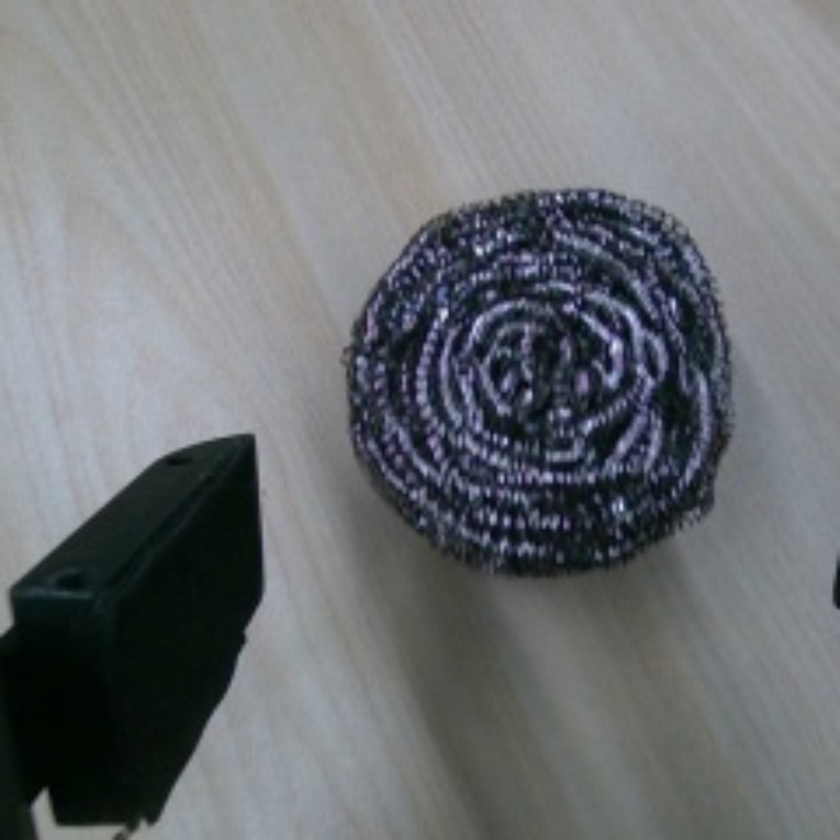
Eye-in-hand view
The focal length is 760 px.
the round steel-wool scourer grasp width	5 centimeters
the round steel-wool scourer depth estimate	11 centimeters
